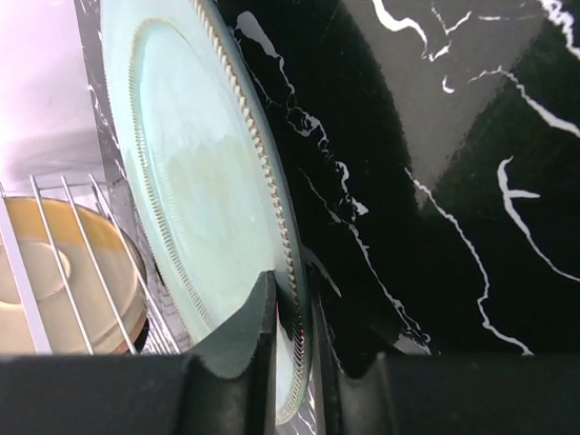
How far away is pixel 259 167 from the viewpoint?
0.117m

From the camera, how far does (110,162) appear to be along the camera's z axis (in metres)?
0.468

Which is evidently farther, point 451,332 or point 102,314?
point 102,314

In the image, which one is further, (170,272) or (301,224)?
(170,272)

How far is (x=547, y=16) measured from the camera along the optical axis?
66mm

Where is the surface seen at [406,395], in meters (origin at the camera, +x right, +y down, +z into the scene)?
(0.010, 0.016, 0.035)

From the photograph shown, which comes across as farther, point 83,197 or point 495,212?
point 83,197

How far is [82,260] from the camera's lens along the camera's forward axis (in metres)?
0.394

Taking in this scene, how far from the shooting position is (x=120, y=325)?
1.181ft

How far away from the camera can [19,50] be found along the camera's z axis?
1.225ft

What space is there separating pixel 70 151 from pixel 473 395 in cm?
53.0

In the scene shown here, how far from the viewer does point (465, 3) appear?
0.077m

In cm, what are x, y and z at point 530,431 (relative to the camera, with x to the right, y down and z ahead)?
(1.8, 1.6, 2.9)

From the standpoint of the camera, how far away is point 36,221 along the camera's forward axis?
1.324 ft

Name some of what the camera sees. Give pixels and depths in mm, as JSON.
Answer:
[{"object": "plate", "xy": [197, 182], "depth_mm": 204}]

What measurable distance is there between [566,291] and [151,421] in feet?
0.255

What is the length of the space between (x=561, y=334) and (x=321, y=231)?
79mm

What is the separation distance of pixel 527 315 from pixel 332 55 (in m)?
0.080
